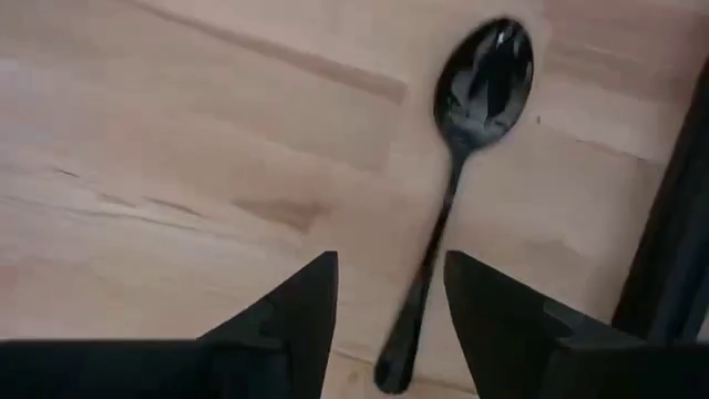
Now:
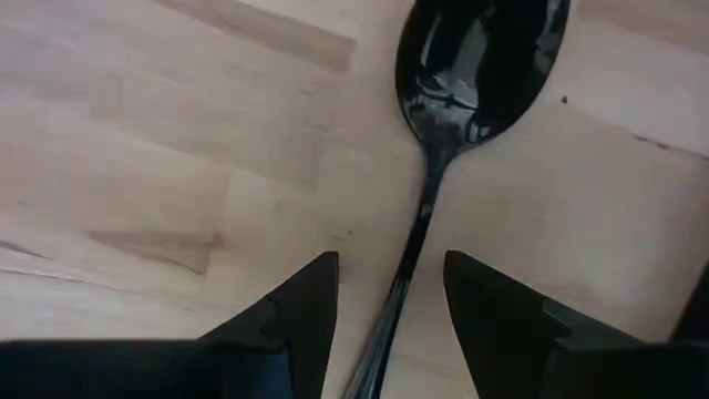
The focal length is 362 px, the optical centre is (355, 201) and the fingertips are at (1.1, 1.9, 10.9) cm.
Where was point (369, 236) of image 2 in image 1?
[416, 208]
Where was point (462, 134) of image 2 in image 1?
[475, 139]
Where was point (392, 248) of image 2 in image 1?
[429, 217]
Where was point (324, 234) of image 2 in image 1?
[386, 205]
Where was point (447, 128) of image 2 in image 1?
[465, 134]
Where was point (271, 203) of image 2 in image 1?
[354, 183]
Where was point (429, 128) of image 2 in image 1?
[454, 135]
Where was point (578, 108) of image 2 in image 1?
[549, 124]
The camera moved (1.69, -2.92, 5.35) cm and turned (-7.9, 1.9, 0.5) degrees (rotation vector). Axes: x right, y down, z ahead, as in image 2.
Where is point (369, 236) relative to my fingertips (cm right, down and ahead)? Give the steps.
Same point in image 1: (416, 208)
Lens distortion: small
Corrected for the turn = (416, 208) rotated by (7.9, -1.9, -0.5) degrees = (404, 157)
Shift in y = 157 − 236 = -79 px
Pixels from centre = 157 − 201 = -44 px
Depth = (focal length × move down − pixels from centre × move ahead) / shift = (362 × (-2.92) − (-44) × 5.35) / (-79) = (-1057.04 − (-235.4)) / (-79) = -821.64 / (-79) = 10.4 cm
Right of the camera = (x − centre x) × depth / focal length = (369 − 355) × 10.4 / 362 = 0.4 cm
Down from the camera = (y − centre y) × depth / focal length = (236 − 201) × 10.4 / 362 = 1.0 cm
From the fingertips = (right, down, depth) − fingertips = (0.4, 1.0, 10.4) − (1.1, 1.9, 10.9) = (-0.7, -0.9, -0.5) cm
Is that point where the fingertips would close? yes
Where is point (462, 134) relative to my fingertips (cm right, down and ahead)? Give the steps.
Same point in image 1: (475, 139)
Lens distortion: small
Corrected for the turn = (475, 139) rotated by (7.9, -1.9, -0.5) degrees = (465, 86)
Shift in y = 86 − 134 = -48 px
Pixels from centre = 86 − 201 = -115 px
Depth = (focal length × move down − pixels from centre × move ahead) / shift = (362 × (-2.92) − (-115) × 5.35) / (-48) = (-1057.04 − (-615.25)) / (-48) = -441.79 / (-48) = 9.2 cm
Right of the camera = (x − centre x) × depth / focal length = (462 − 355) × 9.2 / 362 = 2.7 cm
Down from the camera = (y − centre y) × depth / focal length = (134 − 201) × 9.2 / 362 = -1.7 cm
From the fingertips = (right, down, depth) − fingertips = (2.7, -1.7, 9.2) − (1.1, 1.9, 10.9) = (1.6, -3.6, -1.7) cm
Is that point where the fingertips would close? no
